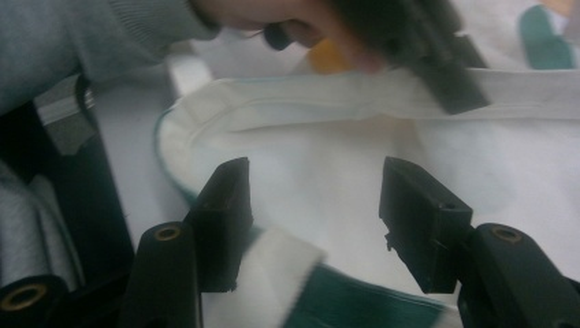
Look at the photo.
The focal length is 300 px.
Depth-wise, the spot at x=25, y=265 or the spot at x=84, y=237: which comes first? The spot at x=25, y=265
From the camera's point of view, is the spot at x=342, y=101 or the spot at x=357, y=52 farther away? The spot at x=342, y=101
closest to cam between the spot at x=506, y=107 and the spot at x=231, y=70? The spot at x=506, y=107
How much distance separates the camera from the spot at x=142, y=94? 0.296 m
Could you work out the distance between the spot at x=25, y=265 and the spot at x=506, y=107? 0.404 m
